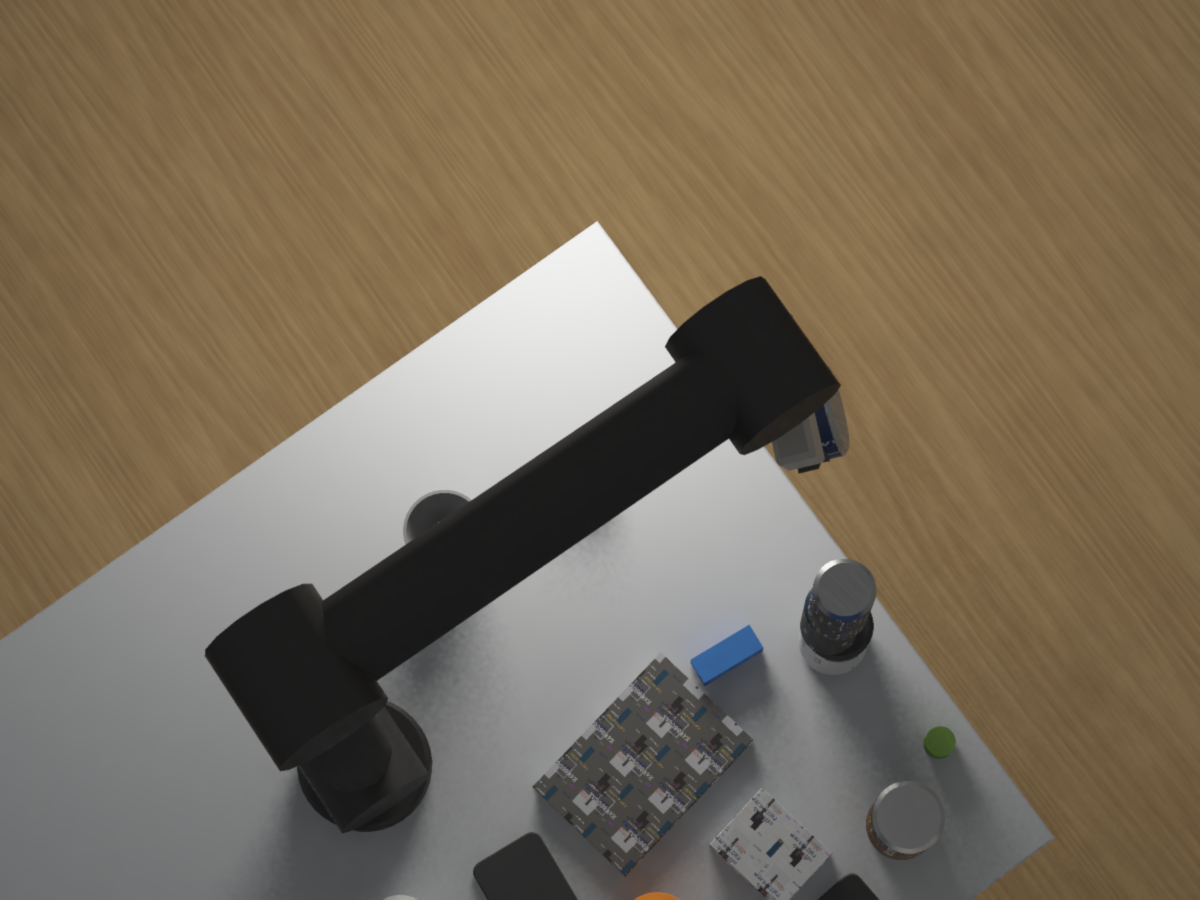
what is distance of the box near <770, 848> to the camera -> 2.80 meters
How far apart, point to point, are the can near <841, 599> and the box near <770, 848>? -> 0.41 meters
What's the depth of pixel <365, 709> in this frame? -> 2.20 meters
What's the distance from my viewpoint to pixel <500, 582>? -> 2.25 meters
How far are the cylinder near <939, 742> and pixel <178, 619> from each other? -> 0.74 meters
How far from pixel <375, 725> is pixel <120, 549>? -> 1.25 meters
